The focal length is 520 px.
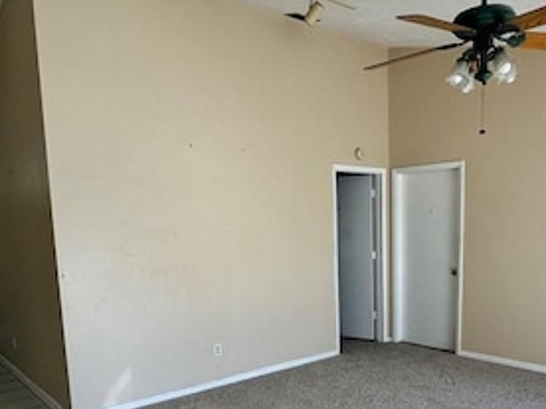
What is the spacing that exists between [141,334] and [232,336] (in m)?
0.86

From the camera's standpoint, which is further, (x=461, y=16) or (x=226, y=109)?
(x=226, y=109)

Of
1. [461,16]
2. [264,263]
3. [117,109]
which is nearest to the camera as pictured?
[461,16]

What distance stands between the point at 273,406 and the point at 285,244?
159cm

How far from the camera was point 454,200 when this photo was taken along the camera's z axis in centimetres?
531

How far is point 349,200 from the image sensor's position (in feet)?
20.0

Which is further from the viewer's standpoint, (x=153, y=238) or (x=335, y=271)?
(x=335, y=271)

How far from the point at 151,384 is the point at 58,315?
893mm

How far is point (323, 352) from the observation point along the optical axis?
523cm

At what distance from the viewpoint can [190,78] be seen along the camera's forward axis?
4421mm

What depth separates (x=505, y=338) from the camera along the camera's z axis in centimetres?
477

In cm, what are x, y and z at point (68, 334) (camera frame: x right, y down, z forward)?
(-144, 95, 371)

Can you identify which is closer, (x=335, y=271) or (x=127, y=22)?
(x=127, y=22)

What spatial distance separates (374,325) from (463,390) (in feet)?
6.09

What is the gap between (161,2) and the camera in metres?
4.30

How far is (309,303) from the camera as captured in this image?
5.13 m

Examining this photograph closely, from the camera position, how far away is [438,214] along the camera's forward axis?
215 inches

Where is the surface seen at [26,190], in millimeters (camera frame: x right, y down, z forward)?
(-1885, -59, 4244)

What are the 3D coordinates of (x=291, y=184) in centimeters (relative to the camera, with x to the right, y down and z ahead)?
(19, -14, 503)

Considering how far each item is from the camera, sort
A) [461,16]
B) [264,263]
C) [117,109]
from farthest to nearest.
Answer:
[264,263] → [117,109] → [461,16]

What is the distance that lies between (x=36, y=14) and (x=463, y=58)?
272cm

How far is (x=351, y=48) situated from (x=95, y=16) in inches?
101

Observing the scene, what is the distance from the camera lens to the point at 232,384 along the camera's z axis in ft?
14.7
